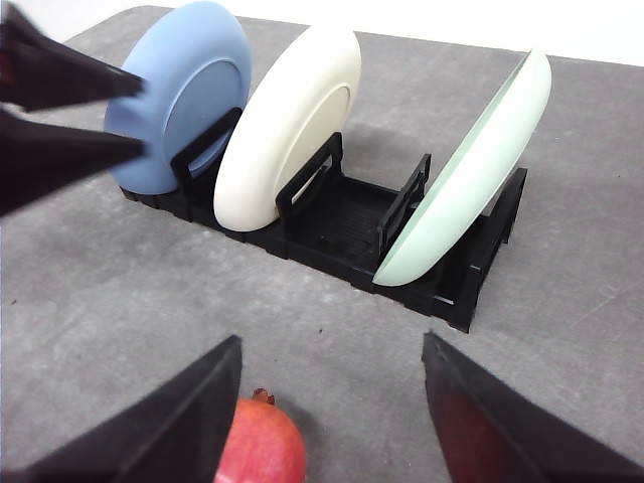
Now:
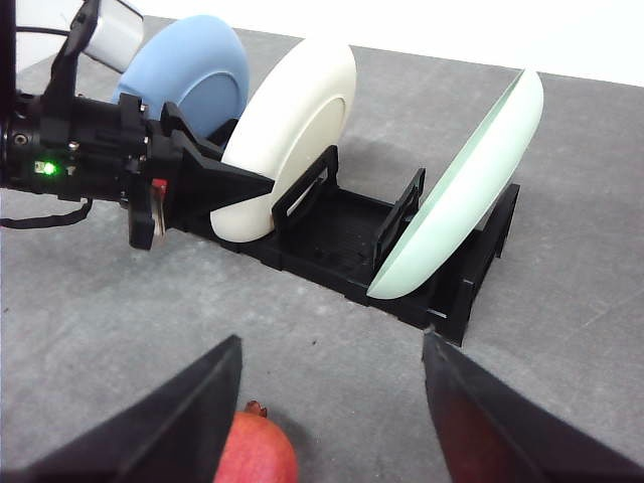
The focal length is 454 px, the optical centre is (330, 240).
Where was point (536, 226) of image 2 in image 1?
[544, 211]
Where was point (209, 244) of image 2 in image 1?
[215, 233]
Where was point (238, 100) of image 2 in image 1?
[241, 87]
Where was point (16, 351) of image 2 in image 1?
[25, 342]
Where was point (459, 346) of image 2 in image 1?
[466, 333]
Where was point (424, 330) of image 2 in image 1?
[431, 317]
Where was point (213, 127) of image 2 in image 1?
[216, 116]
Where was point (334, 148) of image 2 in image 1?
[338, 135]
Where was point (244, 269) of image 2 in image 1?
[249, 258]
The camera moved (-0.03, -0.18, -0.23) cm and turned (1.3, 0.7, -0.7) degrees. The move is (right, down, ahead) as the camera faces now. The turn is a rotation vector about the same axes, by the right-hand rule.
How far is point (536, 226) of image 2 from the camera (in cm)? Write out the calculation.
In image 1: (544, 211)
Lens distortion: small
Corrected for the turn = (544, 211) rotated by (-1.3, -0.7, 0.7) degrees = (537, 224)
Shift in y = 224 − 226 = -2 px, too small to triangulate
Estimated depth ≈ 44.8 cm
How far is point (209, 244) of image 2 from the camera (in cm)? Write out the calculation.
In image 1: (215, 233)
Lens distortion: small
Corrected for the turn = (215, 233) rotated by (-1.3, -0.7, 0.7) degrees = (209, 242)
Shift in y = 242 − 244 = -2 px, too small to triangulate
Estimated depth ≈ 46.8 cm
